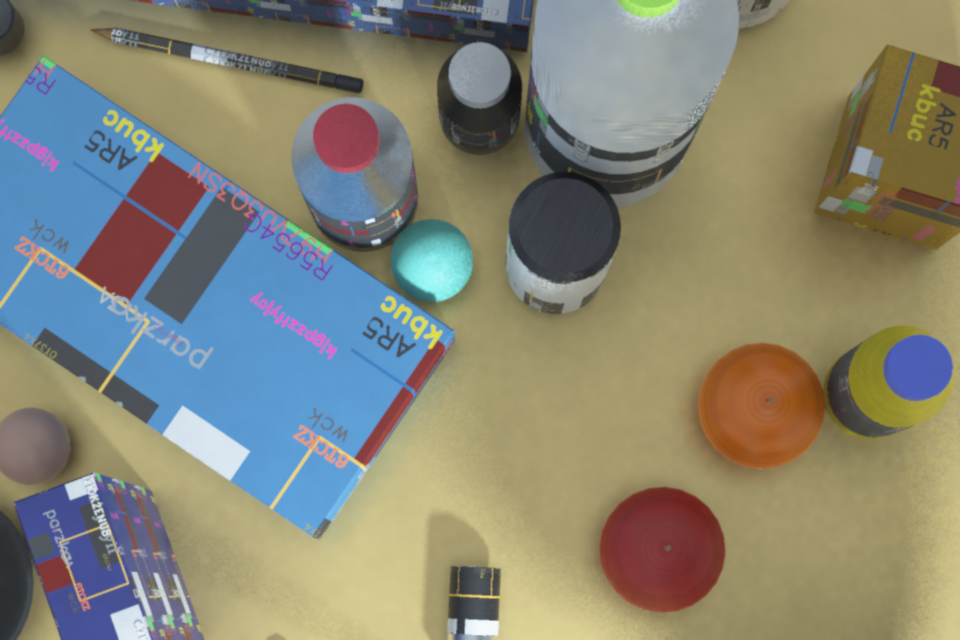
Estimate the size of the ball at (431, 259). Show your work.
True size ≈ 4.2 cm
Edges: (431, 219), (431, 301)
Apparent size = 301 - 219 = 82 px
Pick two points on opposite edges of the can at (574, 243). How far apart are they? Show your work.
True size ≈ 5.1 cm
Edges: (507, 238), (616, 247)
Apparent size = √((616 - 507)² + (247 - 238)²) = 109 px
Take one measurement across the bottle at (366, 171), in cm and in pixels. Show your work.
True size ≈ 5.5 cm
Edges: (300, 190), (412, 158)
Apparent size = √((412 - 300)² + (190 - 158)²) = 116 px
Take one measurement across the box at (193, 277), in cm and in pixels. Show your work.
True size ≈ 12.5 cm
Edges: (111, 399), (250, 194)
Apparent size = √((250 - 111)² + (399 - 194)²) = 248 px
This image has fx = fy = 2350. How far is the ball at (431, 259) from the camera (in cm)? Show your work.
Depth = focal length · true size / apparent size = 2350 · 4.2 / 82 = 120.4 cm
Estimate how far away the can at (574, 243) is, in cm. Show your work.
Depth = focal length · true size / apparent size = 2350 · 5.1 / 109 = 110.0 cm
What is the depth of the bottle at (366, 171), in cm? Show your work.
Depth = focal length · true size / apparent size = 2350 · 5.5 / 116 = 111.4 cm
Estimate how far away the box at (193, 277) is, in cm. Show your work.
Depth = focal length · true size / apparent size = 2350 · 12.5 / 248 = 118.4 cm
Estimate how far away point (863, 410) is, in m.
1.137
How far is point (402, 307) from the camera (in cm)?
118.5
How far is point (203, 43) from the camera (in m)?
1.250
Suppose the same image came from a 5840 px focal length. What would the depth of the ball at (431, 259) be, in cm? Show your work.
Depth = focal length · true size / apparent size = 5840 · 4.2 / 82 = 299.1 cm
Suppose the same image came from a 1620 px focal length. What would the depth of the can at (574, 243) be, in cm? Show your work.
Depth = focal length · true size / apparent size = 1620 · 5.1 / 109 = 75.8 cm
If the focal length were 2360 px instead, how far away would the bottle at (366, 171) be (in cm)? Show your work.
Depth = focal length · true size / apparent size = 2360 · 5.5 / 116 = 111.9 cm
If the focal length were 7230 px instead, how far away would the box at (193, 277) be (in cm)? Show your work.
Depth = focal length · true size / apparent size = 7230 · 12.5 / 248 = 364.4 cm
